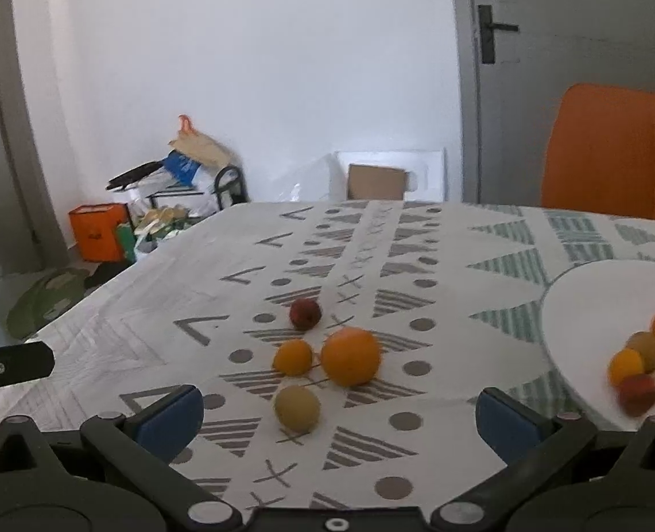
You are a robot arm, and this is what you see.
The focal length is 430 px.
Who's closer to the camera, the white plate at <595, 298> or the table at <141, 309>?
The white plate.
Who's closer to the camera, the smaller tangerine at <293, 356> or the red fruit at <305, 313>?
The smaller tangerine.
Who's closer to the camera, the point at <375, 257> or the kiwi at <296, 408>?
The kiwi at <296, 408>.
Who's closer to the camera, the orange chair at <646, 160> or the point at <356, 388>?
The point at <356, 388>.
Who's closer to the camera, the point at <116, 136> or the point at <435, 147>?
The point at <435, 147>.
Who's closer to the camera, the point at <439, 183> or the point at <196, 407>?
The point at <196, 407>.
